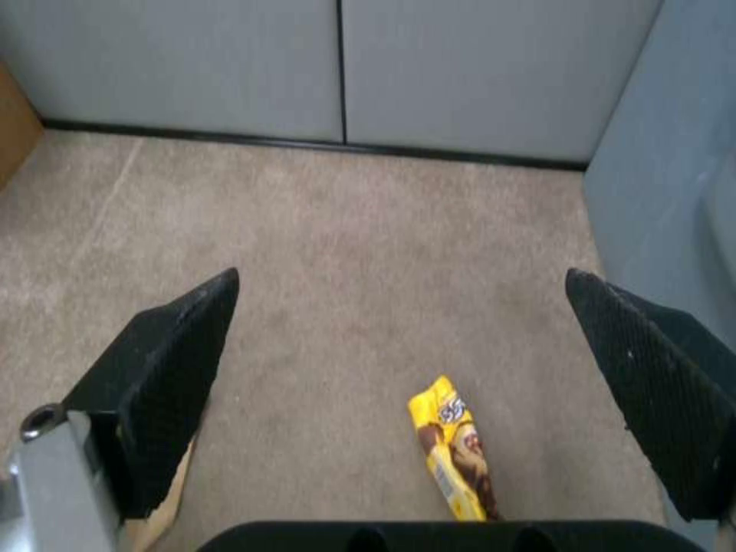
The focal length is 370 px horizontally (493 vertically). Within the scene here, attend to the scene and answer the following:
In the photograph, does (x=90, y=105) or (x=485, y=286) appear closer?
(x=485, y=286)

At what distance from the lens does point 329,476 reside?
1.266 ft

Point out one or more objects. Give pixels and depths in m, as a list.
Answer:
- packet (452, 452): 0.382 m

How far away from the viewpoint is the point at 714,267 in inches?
12.51

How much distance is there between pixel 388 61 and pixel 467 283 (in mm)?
255

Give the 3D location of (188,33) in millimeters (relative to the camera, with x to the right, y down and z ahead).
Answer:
(-258, -261, 534)

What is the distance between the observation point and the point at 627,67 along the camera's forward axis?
1.570ft

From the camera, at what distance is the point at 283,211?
1.884 feet

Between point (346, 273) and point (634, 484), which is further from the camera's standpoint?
point (346, 273)

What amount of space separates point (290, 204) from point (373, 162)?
151mm

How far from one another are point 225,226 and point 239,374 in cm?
19.9

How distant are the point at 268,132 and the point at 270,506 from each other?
448 millimetres

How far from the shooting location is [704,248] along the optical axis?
0.330 metres

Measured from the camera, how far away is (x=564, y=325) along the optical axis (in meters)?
0.475

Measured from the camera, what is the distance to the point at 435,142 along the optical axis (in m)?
0.601

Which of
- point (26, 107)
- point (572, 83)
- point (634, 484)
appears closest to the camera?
point (634, 484)

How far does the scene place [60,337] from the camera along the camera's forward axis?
1.589 feet

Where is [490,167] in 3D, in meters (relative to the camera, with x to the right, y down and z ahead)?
(0.205, -0.135, 0.623)
